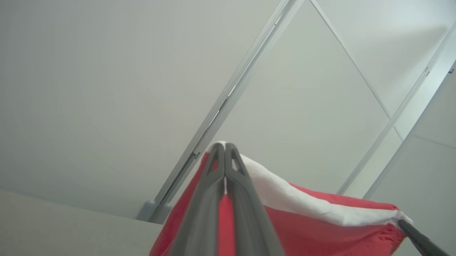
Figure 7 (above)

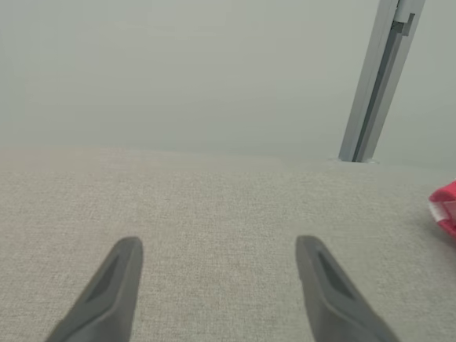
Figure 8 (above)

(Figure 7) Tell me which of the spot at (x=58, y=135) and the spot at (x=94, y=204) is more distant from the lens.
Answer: the spot at (x=94, y=204)
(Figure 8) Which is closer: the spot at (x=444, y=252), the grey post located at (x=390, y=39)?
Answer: the spot at (x=444, y=252)
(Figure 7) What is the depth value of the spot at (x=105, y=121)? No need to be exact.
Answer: 22 inches
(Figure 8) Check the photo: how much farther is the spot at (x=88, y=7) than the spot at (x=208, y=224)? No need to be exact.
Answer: 15 inches
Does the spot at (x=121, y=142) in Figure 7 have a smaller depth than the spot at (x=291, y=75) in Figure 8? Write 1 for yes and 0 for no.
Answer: 1
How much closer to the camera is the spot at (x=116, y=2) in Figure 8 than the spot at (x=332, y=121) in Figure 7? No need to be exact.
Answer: 10 inches
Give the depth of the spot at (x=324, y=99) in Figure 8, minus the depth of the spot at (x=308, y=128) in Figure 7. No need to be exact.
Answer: -6 inches
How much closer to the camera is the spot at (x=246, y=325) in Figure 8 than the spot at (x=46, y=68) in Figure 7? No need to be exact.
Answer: 10 inches
